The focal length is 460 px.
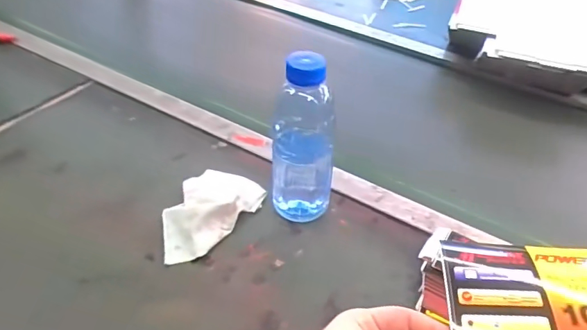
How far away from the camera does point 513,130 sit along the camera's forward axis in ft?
2.586

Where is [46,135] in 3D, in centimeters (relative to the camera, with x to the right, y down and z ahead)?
(-34.7, -4.1, 67.1)

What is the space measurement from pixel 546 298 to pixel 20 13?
42.41 inches

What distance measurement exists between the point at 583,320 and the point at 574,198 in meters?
0.552

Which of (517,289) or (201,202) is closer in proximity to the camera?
(517,289)

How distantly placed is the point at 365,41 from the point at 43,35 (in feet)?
2.032

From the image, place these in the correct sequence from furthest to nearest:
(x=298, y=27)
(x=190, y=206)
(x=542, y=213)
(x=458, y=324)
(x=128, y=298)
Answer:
(x=298, y=27), (x=542, y=213), (x=190, y=206), (x=128, y=298), (x=458, y=324)

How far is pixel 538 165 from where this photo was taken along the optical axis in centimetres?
76.5

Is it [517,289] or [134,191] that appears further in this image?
[134,191]

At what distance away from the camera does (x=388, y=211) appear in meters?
0.580

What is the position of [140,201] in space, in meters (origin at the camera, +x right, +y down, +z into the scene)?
(-0.197, 0.048, 0.606)

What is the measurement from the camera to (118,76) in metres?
0.792

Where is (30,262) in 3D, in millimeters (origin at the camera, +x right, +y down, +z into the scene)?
(-324, 121, 587)

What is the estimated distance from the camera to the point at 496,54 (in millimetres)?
750

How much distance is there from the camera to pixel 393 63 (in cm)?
88.2

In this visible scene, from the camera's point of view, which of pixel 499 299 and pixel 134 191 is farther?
pixel 134 191

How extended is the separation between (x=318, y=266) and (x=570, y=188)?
490 millimetres

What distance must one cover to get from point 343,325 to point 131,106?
560 millimetres

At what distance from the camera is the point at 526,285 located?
0.283 meters

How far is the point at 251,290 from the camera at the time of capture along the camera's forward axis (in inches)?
19.53

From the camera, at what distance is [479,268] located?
296 mm

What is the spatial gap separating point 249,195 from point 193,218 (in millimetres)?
76

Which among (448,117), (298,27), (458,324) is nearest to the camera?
(458,324)
